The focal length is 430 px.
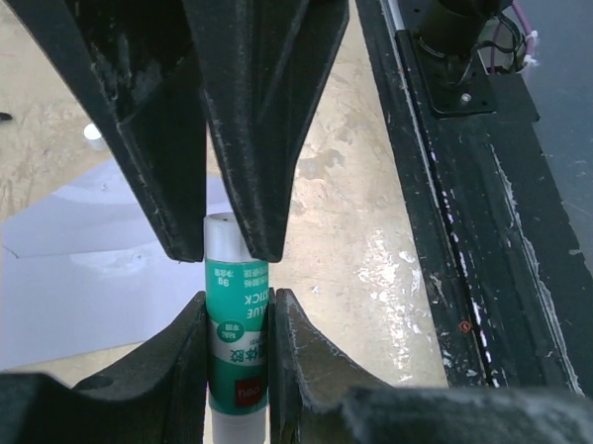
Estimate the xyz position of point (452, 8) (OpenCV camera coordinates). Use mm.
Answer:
(157, -215, 439)

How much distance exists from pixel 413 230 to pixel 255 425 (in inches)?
12.04

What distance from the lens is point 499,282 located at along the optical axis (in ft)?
1.255

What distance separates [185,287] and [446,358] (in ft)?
0.743

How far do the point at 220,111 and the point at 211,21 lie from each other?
0.017 meters

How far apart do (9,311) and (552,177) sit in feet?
1.688

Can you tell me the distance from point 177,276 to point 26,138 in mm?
220

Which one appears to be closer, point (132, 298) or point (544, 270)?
point (132, 298)

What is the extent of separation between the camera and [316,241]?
0.391m

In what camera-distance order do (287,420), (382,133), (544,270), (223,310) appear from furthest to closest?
1. (382,133)
2. (544,270)
3. (223,310)
4. (287,420)

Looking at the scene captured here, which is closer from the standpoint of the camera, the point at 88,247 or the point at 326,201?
the point at 88,247

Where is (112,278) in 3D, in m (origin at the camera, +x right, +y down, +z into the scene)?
(-0.159, 0.049, 0.356)

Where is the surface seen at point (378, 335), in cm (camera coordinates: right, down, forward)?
(6.8, 9.5, 35.9)

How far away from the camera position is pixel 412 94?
1.545 feet

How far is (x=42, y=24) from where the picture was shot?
0.292ft

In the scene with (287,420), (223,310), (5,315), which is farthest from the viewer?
(5,315)

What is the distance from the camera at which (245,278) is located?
0.120 metres

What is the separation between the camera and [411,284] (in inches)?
15.01

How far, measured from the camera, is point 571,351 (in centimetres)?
35.9

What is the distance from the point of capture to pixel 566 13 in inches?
20.87

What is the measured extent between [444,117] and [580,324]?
0.756ft

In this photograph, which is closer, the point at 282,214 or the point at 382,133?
the point at 282,214

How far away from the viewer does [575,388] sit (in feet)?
1.136
